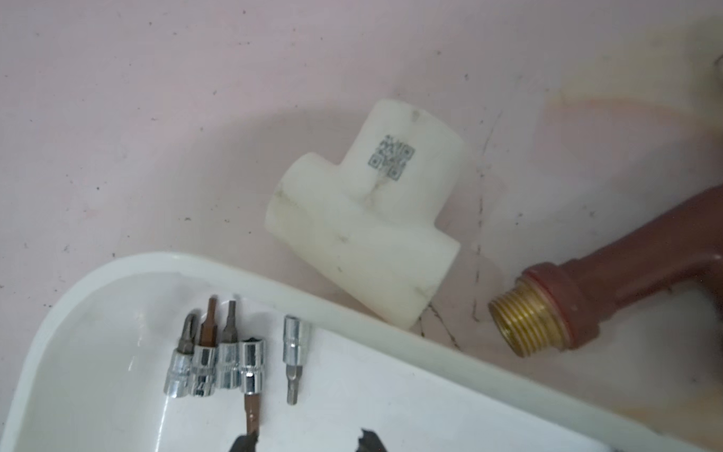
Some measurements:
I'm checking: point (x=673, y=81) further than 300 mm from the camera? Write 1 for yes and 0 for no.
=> 0
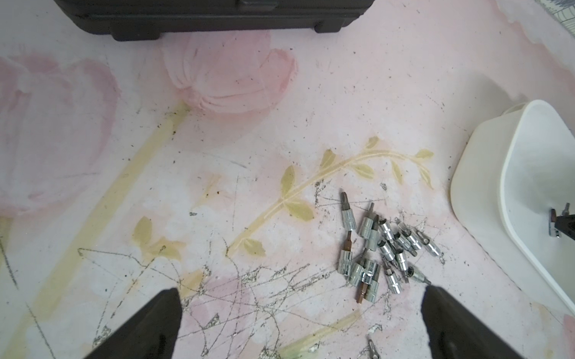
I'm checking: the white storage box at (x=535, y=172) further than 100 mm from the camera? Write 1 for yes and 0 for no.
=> 1
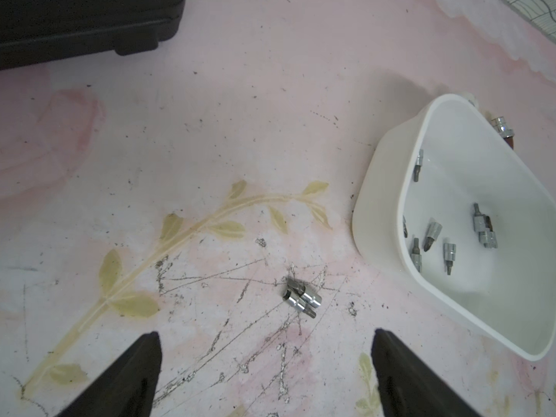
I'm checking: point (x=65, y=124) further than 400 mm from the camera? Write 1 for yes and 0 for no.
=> 0
